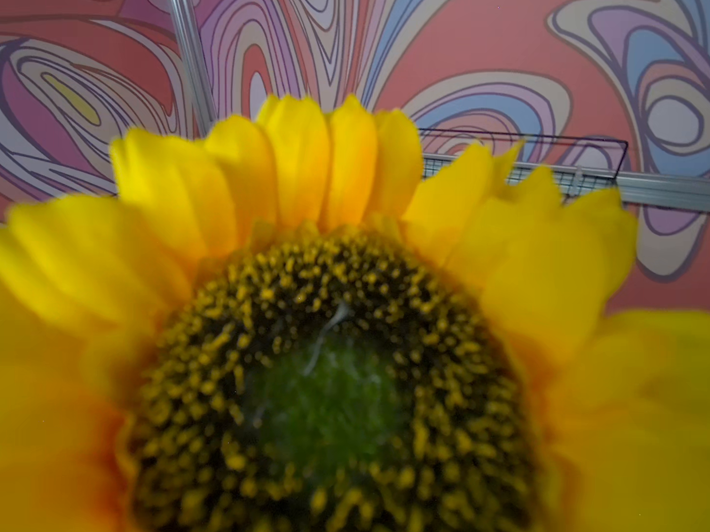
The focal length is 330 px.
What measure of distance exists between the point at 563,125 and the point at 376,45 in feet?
1.05

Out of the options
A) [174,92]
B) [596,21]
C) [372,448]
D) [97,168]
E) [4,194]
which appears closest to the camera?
[372,448]

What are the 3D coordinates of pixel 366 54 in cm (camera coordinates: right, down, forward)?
(1.6, -34.8, 58.7)

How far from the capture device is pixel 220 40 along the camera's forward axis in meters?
0.69

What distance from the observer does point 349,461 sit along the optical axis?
62 mm

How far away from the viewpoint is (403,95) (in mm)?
592

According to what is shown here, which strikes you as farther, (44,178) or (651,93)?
(44,178)

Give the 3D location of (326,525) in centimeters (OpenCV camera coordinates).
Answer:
(-0.5, 4.3, 5.8)

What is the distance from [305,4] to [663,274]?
71.6cm

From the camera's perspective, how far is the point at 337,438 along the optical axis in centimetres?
6.3

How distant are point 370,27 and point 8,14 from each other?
0.55 m

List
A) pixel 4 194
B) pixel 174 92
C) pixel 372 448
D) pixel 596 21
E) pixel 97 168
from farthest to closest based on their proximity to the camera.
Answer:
pixel 174 92 → pixel 97 168 → pixel 4 194 → pixel 596 21 → pixel 372 448

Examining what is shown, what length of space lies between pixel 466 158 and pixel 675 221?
0.58m

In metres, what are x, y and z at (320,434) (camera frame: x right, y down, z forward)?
(-0.007, 0.030, 0.063)

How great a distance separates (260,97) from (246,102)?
0.04 m

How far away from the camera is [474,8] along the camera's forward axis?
492mm

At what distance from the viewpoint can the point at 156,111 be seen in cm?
67.9

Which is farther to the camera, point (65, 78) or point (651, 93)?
point (65, 78)

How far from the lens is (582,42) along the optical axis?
1.498 feet

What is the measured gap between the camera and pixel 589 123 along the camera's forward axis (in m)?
0.49

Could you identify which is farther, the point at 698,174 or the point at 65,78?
the point at 65,78

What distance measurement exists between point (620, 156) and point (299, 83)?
553 mm

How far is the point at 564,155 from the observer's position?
52.2 centimetres
